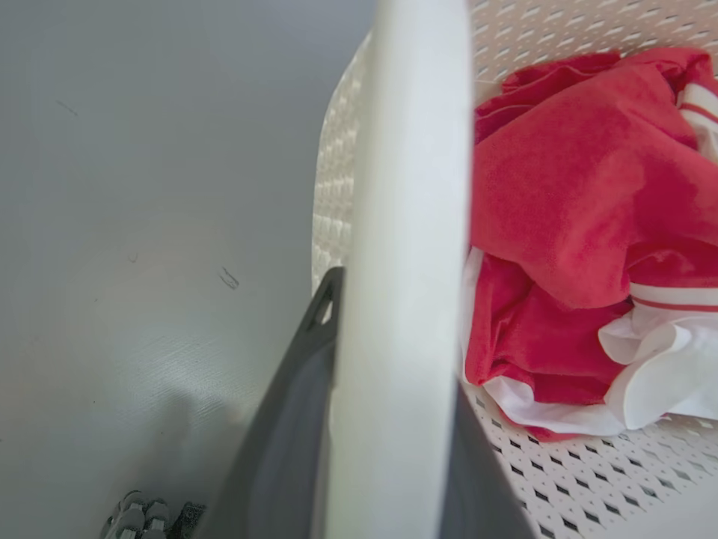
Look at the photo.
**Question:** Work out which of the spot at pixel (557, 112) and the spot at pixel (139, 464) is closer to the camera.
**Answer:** the spot at pixel (557, 112)

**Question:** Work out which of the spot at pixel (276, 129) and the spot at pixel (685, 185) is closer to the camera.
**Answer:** the spot at pixel (685, 185)

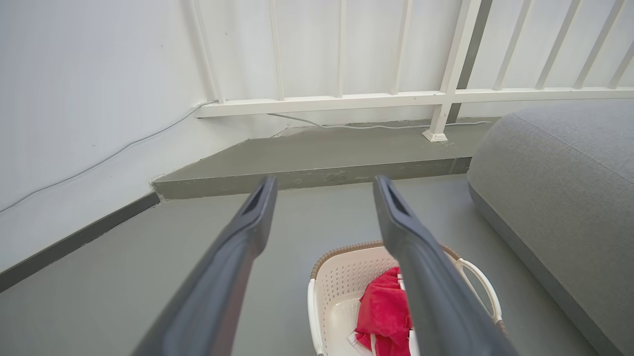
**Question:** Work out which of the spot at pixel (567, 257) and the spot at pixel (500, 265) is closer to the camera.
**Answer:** the spot at pixel (567, 257)

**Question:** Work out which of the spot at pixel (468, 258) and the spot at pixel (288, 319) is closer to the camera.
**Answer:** the spot at pixel (288, 319)

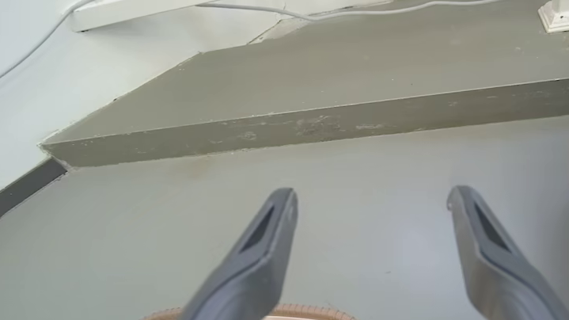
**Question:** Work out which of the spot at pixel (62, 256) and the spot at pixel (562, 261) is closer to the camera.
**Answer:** the spot at pixel (562, 261)

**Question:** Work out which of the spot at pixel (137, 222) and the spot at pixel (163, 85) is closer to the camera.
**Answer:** the spot at pixel (137, 222)

